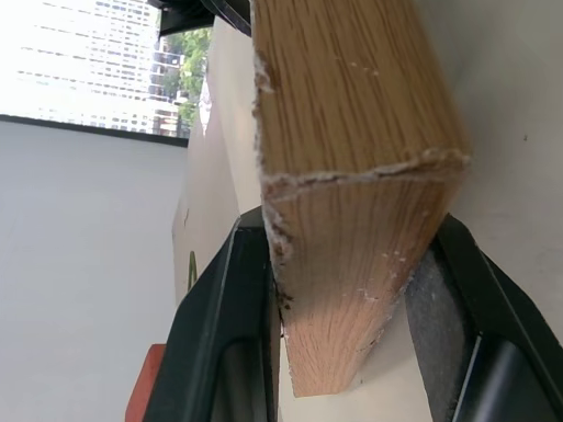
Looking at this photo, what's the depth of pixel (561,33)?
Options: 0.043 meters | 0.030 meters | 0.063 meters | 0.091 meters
0.091 meters
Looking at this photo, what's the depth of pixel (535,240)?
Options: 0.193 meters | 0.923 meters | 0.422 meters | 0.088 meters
0.088 meters
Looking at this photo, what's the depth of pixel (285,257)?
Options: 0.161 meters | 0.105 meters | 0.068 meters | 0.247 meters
0.068 meters
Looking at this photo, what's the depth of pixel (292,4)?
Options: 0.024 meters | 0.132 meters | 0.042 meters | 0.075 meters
0.075 meters
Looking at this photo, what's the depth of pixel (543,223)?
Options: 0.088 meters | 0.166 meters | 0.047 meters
0.088 meters
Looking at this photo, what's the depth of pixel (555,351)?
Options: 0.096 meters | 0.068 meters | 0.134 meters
0.068 meters
